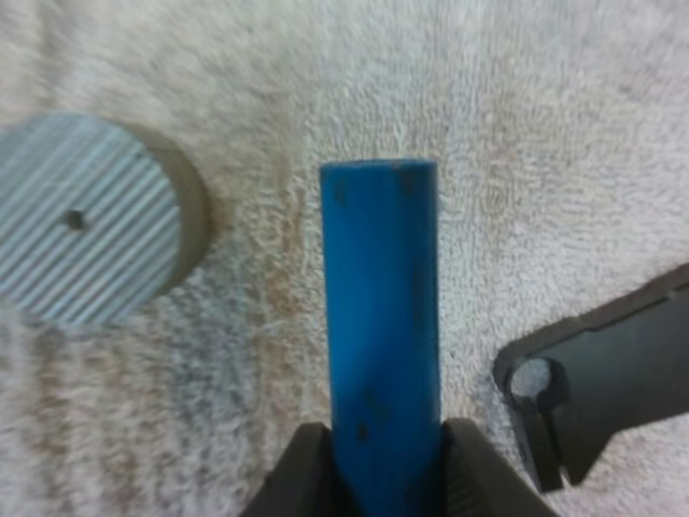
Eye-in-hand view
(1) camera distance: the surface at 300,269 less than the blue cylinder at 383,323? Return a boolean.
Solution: false
